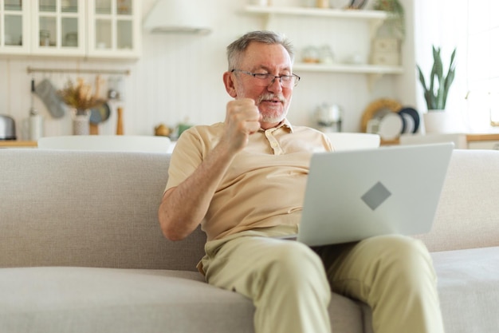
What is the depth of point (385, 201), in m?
1.59
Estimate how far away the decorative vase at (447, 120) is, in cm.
466.8
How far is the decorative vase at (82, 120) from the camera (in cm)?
496.9
